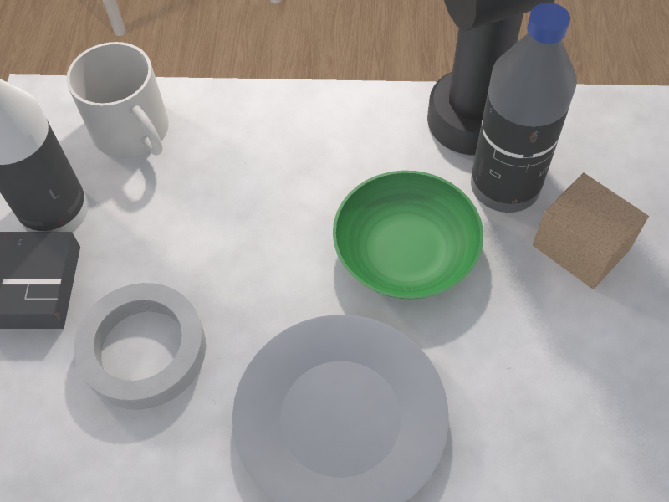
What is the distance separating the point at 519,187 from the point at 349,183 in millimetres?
167

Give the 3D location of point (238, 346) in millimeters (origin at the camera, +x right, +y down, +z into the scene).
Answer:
(-85, 85, 719)

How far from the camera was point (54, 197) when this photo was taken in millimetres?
737

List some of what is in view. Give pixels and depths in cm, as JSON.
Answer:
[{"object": "mug", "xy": [114, 83], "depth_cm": 84.3}, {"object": "box", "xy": [589, 230], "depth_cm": 70.2}]

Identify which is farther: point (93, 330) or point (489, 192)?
point (489, 192)

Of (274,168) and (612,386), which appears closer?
(612,386)

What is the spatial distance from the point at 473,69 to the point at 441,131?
8.6 cm

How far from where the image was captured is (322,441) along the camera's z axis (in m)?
0.670

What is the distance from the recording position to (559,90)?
25.49 inches

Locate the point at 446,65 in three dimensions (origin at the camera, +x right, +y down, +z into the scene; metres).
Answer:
(0.254, -0.421, 1.844)

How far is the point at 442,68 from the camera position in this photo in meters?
1.841

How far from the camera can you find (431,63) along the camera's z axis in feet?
6.068

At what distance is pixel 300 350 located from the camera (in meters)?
0.704

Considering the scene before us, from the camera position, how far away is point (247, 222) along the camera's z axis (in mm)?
785

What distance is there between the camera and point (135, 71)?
0.829m

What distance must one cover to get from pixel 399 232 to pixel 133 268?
0.831ft

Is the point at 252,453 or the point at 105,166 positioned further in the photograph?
the point at 105,166

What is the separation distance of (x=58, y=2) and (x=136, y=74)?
131.7cm
